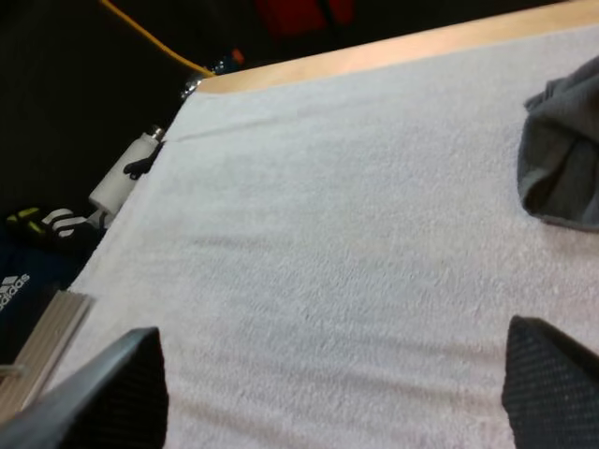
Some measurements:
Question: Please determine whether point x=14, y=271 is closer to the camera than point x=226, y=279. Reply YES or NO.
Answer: NO

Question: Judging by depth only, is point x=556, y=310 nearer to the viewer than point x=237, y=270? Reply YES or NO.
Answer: YES

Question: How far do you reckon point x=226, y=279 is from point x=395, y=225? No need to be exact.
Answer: 0.22 metres

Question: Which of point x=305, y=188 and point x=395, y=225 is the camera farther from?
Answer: point x=305, y=188

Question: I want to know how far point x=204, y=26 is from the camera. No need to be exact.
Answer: 1.47 metres

